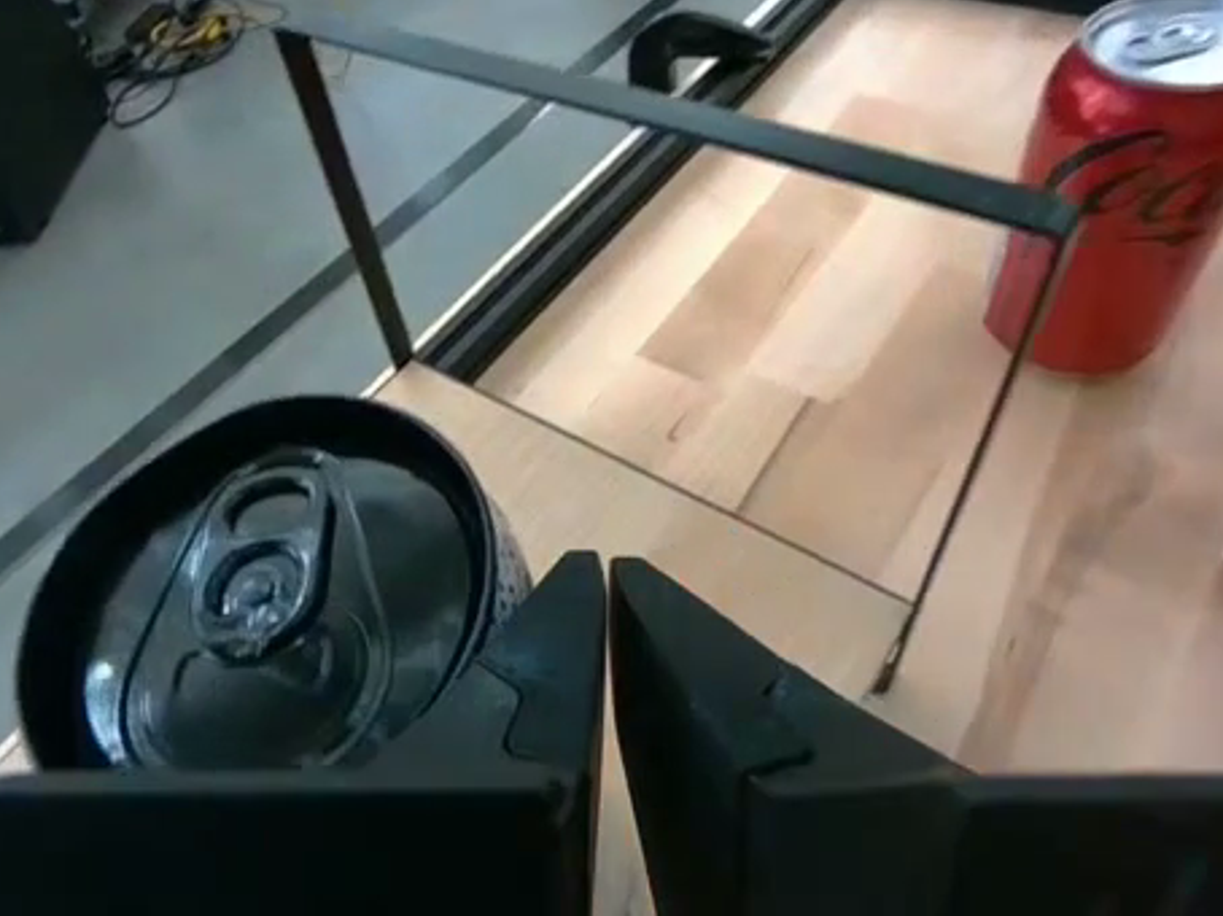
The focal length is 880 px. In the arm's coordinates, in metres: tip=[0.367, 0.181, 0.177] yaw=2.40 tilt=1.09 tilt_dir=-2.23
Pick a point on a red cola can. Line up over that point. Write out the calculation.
Red cola can: pixel (1167, 90)
Going straight down, the gripper lands: below the image
Offset right in the image ≈ 0.170 m
Offset up in the image ≈ 0.183 m
Image right, in the arm's axes = (cos(yaw), sin(yaw)) = (cos(2.40), sin(2.40)) = (-0.737, 0.675)
Image up, in the arm's axes = (-sin(yaw), cos(yaw)) = (-0.675, -0.737)
Move = offset right × image right + offset up × image up = 0.170 × (-0.737, 0.675) + 0.183 × (-0.675, -0.737) = (-0.249, -0.020) m
Goal = tip + move = (0.367, 0.181) + (-0.249, -0.020) = (0.118, 0.161) m
Distance to move = √((-0.249)² + (-0.020)²) = 0.250 m
Lined up before the move (within 0.02 m)? 0.250 ≥ 0.02, so no
